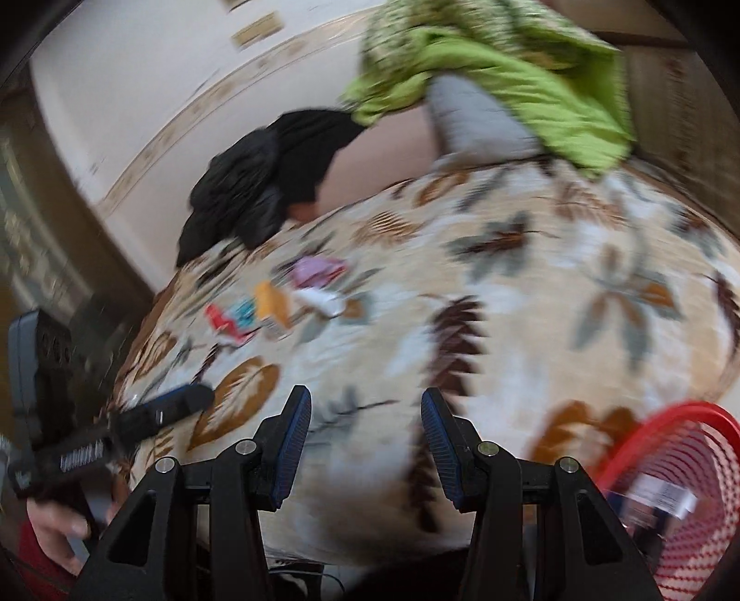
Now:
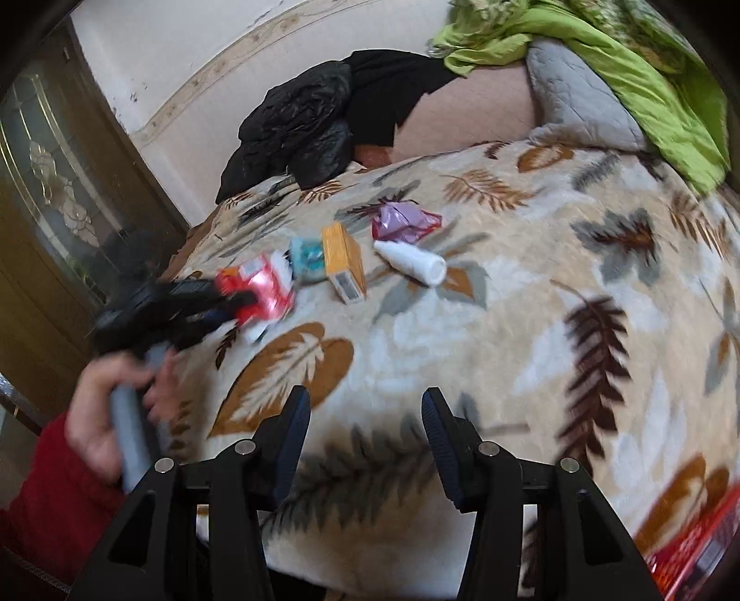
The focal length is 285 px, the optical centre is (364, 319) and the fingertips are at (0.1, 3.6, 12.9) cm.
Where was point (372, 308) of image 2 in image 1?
[293, 340]
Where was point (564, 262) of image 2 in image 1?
[437, 276]
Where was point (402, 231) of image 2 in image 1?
[312, 280]
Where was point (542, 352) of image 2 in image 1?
[407, 347]
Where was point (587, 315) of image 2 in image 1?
[447, 313]
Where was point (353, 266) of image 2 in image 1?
[278, 312]
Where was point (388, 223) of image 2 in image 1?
[301, 275]
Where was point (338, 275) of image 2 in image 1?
[264, 320]
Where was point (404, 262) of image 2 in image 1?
[312, 303]
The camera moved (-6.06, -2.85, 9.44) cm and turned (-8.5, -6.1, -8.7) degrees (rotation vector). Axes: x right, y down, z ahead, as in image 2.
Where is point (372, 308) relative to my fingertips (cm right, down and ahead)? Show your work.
In image 1: (293, 340)
Lens distortion: small
Corrected for the turn = (293, 340) rotated by (8.5, 6.1, 8.7) degrees = (325, 289)
Disparity in x = 325 − 372 = -47 px
Pixels from centre = 325 − 364 = -39 px
Depth = (focal length × move right − pixels from centre × move ahead) ÷ disparity = (285 × (-6.06) − (-39) × 9.44) ÷ (-47) = (-1727.1 − (-368.16)) ÷ (-47) = -1358.94 ÷ (-47) = 28.9 cm
Right of the camera = (x − centre x) × depth ÷ focal length = (372 − 364) × 28.9 ÷ 285 = 0.8 cm
Down from the camera = (y − centre y) × depth ÷ focal length = (308 − 319) × 28.9 ÷ 285 = -1.1 cm
From the fingertips = (right, down, depth) − fingertips = (0.8, -1.1, 28.9) − (0.1, 3.6, 12.9) = (0.7, -4.7, 16.0) cm
Would the fingertips close on that exact spot? no
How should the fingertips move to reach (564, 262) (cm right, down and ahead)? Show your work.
In image 1: (437, 276)
Lens distortion: too large to triangulate
Depth ≈ 22.0 cm
Right of the camera ≈ 19.2 cm
Down from the camera ≈ -5.5 cm
From the fingertips = (right, down, depth) − fingertips = (19.2, -5.5, 22.0) − (0.1, 3.6, 12.9) = (19.1, -9.1, 9.1) cm
Would the fingertips close on that exact spot? no
